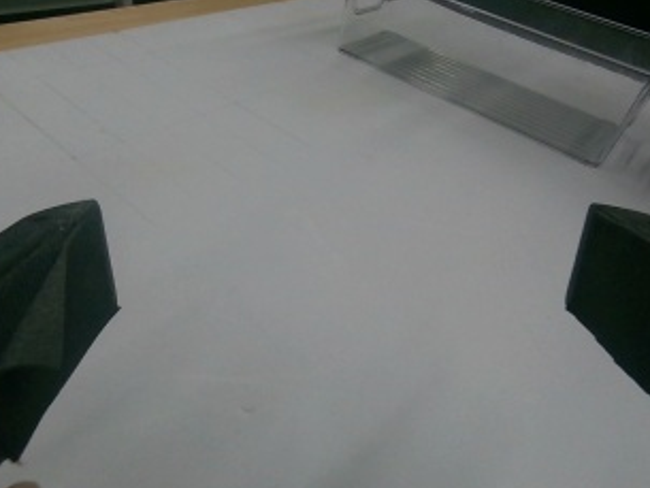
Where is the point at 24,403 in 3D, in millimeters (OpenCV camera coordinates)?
(-42, 22, 62)

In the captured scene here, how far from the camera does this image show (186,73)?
13.90 inches

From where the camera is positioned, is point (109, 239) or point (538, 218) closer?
point (109, 239)

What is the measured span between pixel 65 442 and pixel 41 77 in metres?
0.27

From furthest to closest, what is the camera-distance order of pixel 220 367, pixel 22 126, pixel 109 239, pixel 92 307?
pixel 22 126 > pixel 109 239 > pixel 220 367 > pixel 92 307

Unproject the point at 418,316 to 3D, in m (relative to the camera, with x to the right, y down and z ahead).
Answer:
(0.043, 0.034, 0.215)

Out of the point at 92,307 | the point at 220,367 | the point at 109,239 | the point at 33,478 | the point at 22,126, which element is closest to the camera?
the point at 92,307

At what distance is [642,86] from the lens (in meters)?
0.33

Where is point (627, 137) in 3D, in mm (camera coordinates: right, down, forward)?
(262, -92, 402)

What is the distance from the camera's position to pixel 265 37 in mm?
434

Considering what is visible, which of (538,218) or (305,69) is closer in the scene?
(538,218)

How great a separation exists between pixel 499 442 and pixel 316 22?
1.457 ft

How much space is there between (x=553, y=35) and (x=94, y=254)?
37.4cm

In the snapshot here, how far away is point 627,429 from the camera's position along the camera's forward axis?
7.44 inches

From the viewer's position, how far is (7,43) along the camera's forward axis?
1.229 ft

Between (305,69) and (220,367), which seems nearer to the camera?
(220,367)

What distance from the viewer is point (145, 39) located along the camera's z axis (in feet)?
1.28

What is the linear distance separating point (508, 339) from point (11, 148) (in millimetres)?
281

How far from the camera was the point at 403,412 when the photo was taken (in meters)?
0.18

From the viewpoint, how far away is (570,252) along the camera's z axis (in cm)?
27.1

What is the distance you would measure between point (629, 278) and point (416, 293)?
5.85 inches

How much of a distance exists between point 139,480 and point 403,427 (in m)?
0.09

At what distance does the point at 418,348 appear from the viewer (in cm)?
20.1
